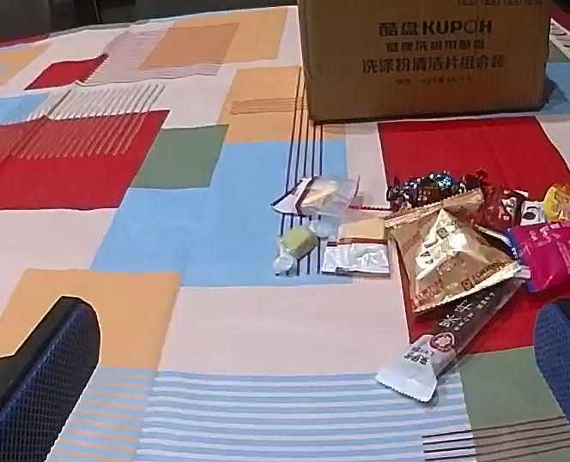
- d(the surface at 174,305, the open cardboard box at 422,37) (metres): 0.303
- camera-nearest of the gold bag at 448,260 and the open cardboard box at 422,37: gold bag
- sensor-to-long dark stick pack at 448,333 distance (metres): 0.269
- the surface at 4,95 camera range (metres): 0.645
- the surface at 69,112 or the surface at 87,74 in front: surface at 69,112
- the surface at 536,243 camera range (metres): 0.306
- the gold bag at 448,260 / the long dark stick pack at 448,333 distance (metres): 0.048
